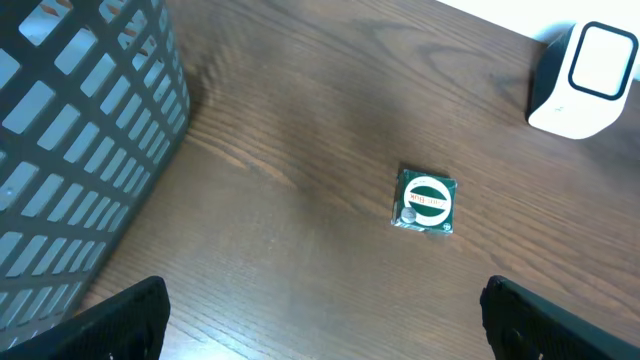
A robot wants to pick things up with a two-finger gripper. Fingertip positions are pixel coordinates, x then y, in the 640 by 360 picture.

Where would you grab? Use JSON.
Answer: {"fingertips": [[402, 236], [417, 170]]}

